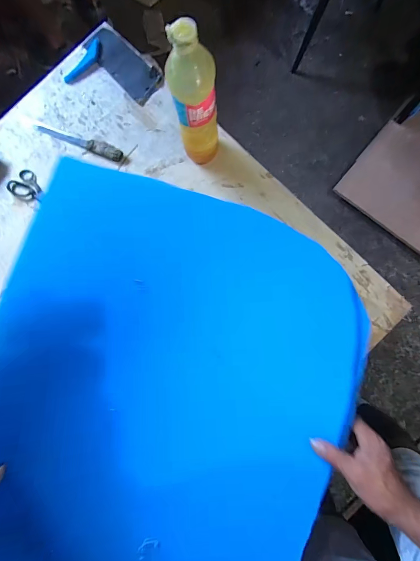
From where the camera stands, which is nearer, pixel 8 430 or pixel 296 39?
pixel 8 430

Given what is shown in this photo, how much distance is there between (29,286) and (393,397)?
45.78 inches

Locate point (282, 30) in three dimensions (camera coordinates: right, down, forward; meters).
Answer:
(0.313, -1.082, 1.228)

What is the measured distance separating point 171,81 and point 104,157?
29.3cm

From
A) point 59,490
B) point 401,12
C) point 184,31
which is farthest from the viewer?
point 401,12

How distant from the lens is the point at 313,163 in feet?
3.73

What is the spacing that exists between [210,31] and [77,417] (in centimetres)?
163.5

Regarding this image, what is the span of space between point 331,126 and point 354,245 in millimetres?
488

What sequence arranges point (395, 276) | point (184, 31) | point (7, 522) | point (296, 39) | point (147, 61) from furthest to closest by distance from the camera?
point (296, 39)
point (395, 276)
point (147, 61)
point (7, 522)
point (184, 31)

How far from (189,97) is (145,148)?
23.6cm

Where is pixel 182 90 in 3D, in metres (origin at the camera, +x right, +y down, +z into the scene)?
(-0.042, -0.292, 0.437)

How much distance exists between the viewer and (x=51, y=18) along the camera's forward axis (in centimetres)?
105.5

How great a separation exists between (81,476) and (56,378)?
0.18m

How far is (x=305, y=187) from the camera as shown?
1137mm

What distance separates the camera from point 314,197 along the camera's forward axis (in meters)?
1.13

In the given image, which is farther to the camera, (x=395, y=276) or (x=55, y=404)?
(x=395, y=276)

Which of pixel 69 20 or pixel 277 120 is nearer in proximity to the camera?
pixel 277 120

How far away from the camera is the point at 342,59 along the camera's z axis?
46.18 inches

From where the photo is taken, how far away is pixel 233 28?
4.373 ft

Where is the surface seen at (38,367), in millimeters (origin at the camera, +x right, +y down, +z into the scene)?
(-287, 145, 475)

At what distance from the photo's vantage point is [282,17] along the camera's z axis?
123.2cm

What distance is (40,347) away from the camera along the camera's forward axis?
0.48 metres

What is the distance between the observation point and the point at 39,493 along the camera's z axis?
44.7cm
